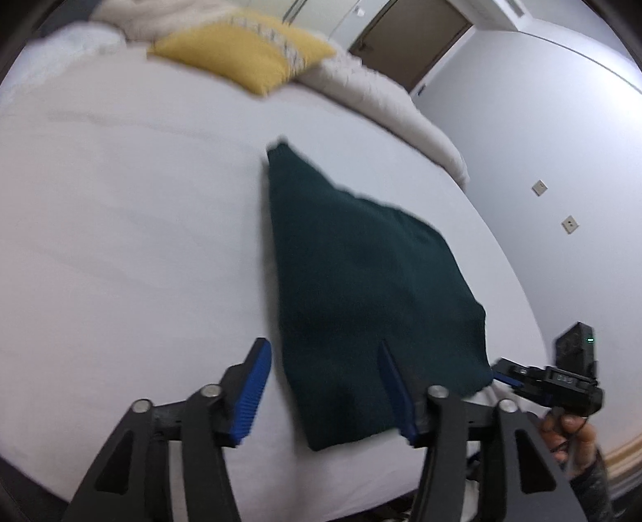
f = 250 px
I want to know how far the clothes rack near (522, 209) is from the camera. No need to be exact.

This photo doesn't show any clothes rack.

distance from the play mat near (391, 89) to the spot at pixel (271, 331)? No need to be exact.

No play mat in view, so I can't say.

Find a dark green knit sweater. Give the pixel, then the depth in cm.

(365, 280), 18 cm

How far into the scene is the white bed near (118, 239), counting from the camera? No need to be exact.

Around 15 cm.

